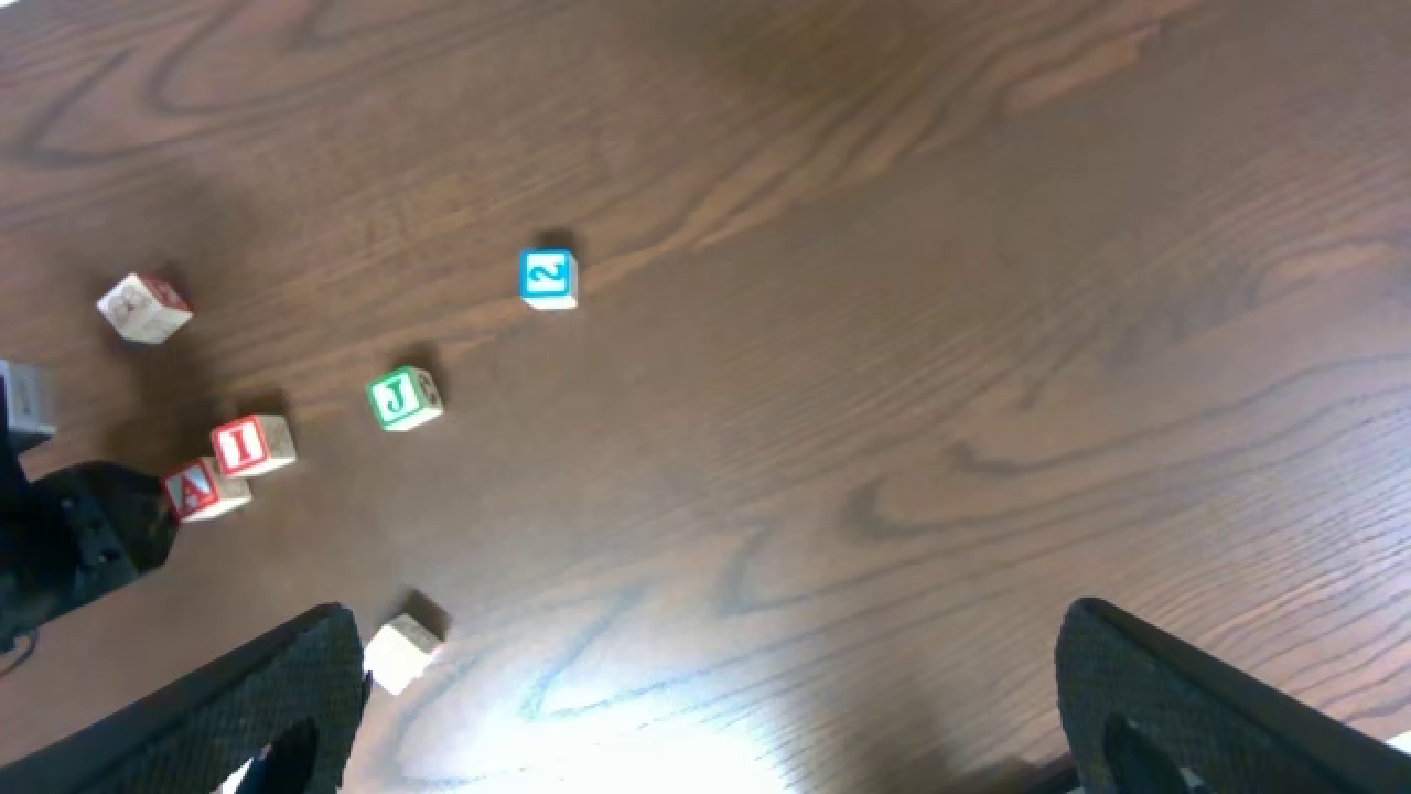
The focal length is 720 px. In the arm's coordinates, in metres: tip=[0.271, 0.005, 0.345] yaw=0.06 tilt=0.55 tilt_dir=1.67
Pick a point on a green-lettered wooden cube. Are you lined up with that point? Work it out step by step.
Green-lettered wooden cube: at (404, 395)
Where the gripper would land: (714, 516)
Offset right in the image ≈ -0.185 m
Offset up in the image ≈ 0.070 m
Image right, in the arm's axes = (cos(yaw), sin(yaw)) = (cos(0.06), sin(0.06)) = (0.998, 0.060)
Image up, in the arm's axes = (-sin(yaw), cos(yaw)) = (-0.060, 0.998)
Move = offset right × image right + offset up × image up = -0.185 × (0.998, 0.060) + 0.070 × (-0.060, 0.998) = (-0.189, 0.059) m
Goal = tip + move = (0.271, 0.005) + (-0.189, 0.059) = (0.082, 0.064) m
Length of the move = √((-0.189)² + 0.059²) = 0.198 m
Lined up (within 0.02 m)? 0.198 ≥ 0.02, so no
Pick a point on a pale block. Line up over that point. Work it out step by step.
Pale block: at (208, 495)
Where the gripper would land: (714, 516)
Offset right in the image ≈ -0.302 m
Offset up in the image ≈ 0.010 m
Image right, in the arm's axes = (cos(yaw), sin(yaw)) = (cos(0.06), sin(0.06)) = (0.998, 0.060)
Image up, in the arm's axes = (-sin(yaw), cos(yaw)) = (-0.060, 0.998)
Move = offset right × image right + offset up × image up = -0.302 × (0.998, 0.060) + 0.010 × (-0.060, 0.998) = (-0.302, -0.008) m
Goal = tip + move = (0.271, 0.005) + (-0.302, -0.008) = (-0.031, -0.003) m
Length of the move = √((-0.302)² + (-0.008)²) = 0.302 m
Already lined up (within 0.02 m)? 0.302 ≥ 0.02, so no
